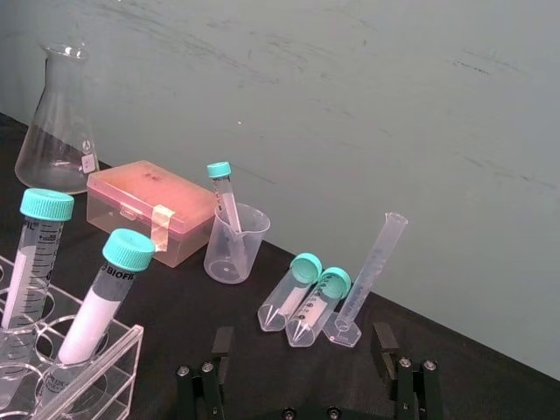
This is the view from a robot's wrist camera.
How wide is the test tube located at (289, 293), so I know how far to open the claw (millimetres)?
30 mm
